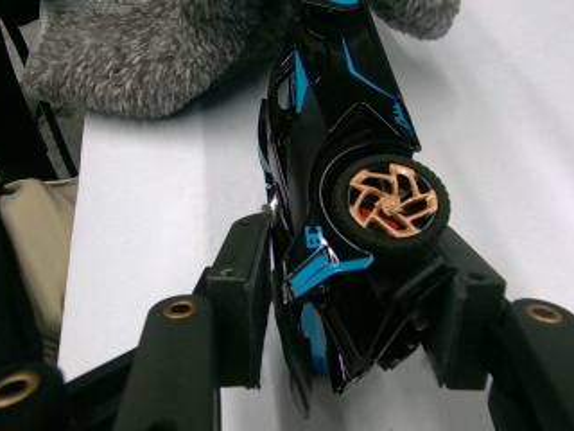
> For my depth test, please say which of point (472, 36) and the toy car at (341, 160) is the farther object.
Point (472, 36), it's more distant.
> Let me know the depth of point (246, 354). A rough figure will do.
Looks like 7 centimeters.
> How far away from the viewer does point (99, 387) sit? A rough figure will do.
6 centimeters, roughly.
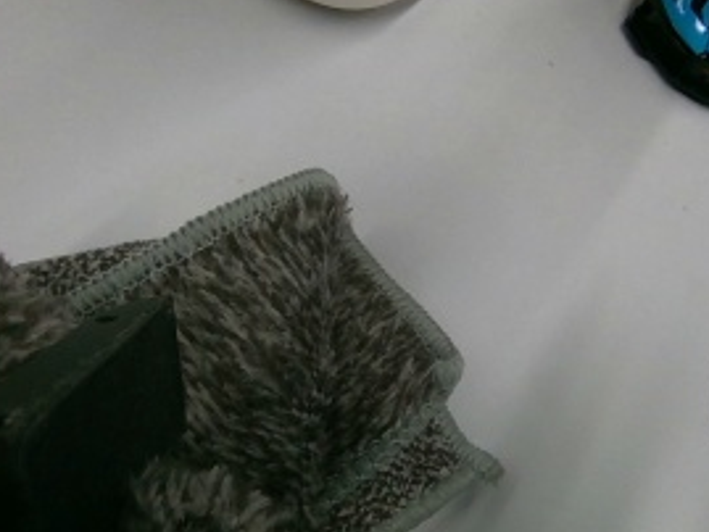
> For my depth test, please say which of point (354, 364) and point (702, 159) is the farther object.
Point (702, 159), it's more distant.
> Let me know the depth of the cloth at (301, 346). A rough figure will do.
Looks like 13 centimeters.
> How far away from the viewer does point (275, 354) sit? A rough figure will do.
13 centimeters, roughly.
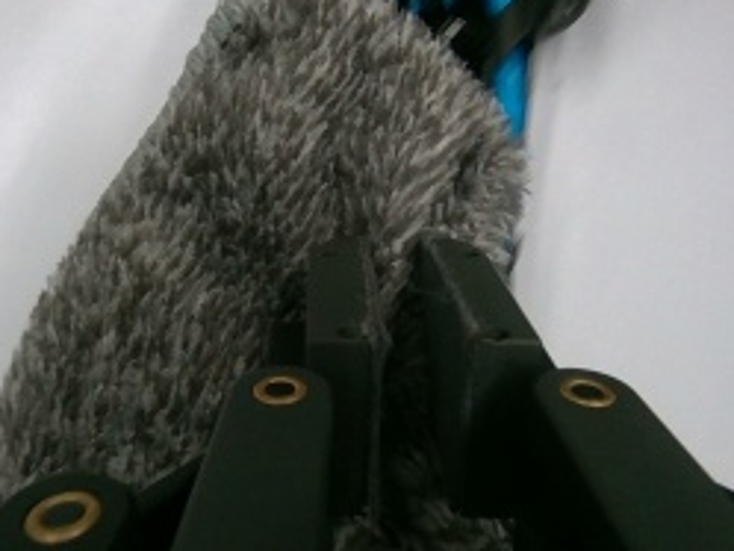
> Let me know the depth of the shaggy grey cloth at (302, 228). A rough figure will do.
Looks like 10 centimeters.
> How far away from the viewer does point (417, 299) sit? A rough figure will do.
10 centimeters, roughly.
